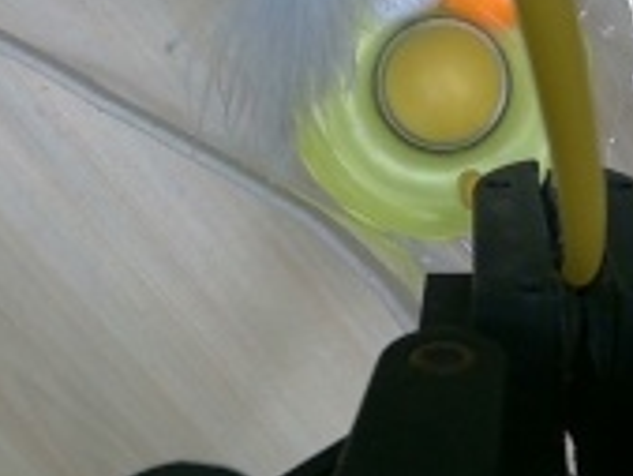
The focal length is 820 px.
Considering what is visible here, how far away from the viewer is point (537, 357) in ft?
0.263

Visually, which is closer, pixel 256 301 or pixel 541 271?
pixel 541 271

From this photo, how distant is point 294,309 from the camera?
36.4 cm

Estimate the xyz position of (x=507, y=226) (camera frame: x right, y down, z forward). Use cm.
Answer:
(2.3, -0.1, 9.6)

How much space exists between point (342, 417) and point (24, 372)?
13.5 centimetres

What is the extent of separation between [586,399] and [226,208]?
27.9 cm

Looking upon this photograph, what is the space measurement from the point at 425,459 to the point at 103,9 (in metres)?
0.304

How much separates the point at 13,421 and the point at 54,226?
0.090 m

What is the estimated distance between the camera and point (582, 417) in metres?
0.083

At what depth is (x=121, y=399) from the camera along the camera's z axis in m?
0.380

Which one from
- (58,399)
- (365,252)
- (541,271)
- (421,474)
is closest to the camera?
(421,474)

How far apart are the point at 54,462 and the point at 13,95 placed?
0.525ft

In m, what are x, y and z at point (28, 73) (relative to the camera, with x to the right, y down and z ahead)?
(-0.109, -0.065, 0.341)

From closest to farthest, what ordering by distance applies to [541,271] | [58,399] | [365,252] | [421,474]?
[421,474], [541,271], [365,252], [58,399]

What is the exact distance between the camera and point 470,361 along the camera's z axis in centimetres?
7.3

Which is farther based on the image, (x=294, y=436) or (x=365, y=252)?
(x=294, y=436)

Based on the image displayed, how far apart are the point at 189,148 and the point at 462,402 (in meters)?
0.286

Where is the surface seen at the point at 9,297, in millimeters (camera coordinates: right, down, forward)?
(-123, 24, 369)

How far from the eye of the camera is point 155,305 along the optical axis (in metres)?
0.367

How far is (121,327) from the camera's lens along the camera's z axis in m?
0.370

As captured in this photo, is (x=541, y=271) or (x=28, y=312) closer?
(x=541, y=271)

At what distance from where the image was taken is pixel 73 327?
37.1 centimetres

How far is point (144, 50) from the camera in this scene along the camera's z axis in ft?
1.102
